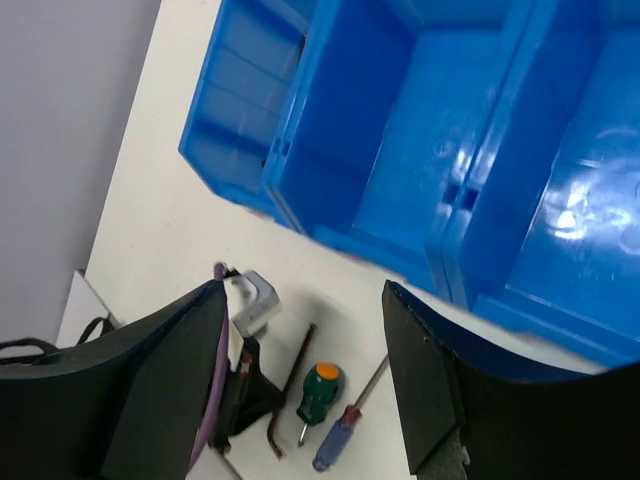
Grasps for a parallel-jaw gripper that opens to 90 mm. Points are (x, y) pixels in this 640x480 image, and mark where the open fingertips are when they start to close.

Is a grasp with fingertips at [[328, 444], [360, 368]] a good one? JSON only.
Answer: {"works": false, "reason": "misses"}

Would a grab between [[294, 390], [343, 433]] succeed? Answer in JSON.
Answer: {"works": true}

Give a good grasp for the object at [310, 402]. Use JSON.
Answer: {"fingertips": [[311, 430], [339, 354]]}

